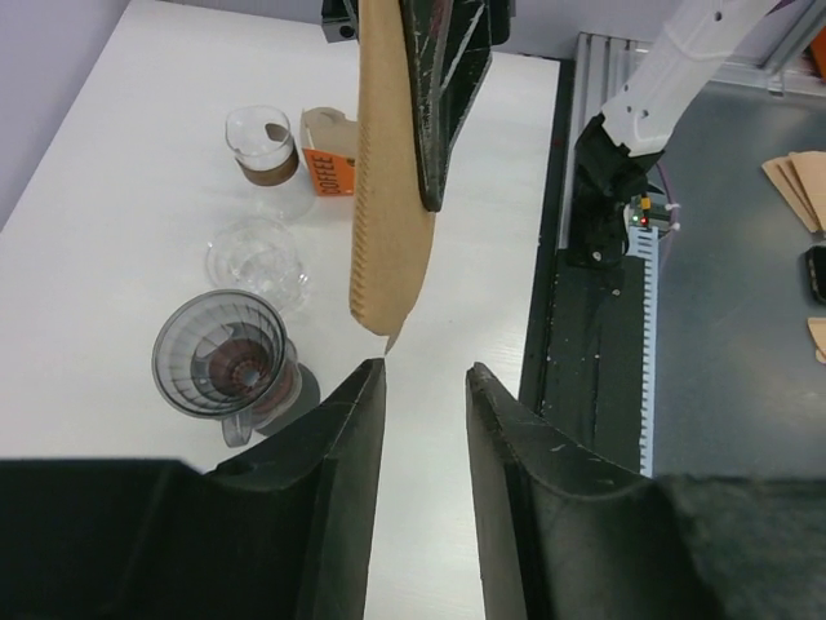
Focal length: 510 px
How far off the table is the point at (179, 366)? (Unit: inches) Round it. 7 inches
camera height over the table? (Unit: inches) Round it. 23 inches
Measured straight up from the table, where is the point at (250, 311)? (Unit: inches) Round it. 8 inches
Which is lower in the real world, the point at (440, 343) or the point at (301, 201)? The point at (440, 343)
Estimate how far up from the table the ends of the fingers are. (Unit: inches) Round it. 17 inches
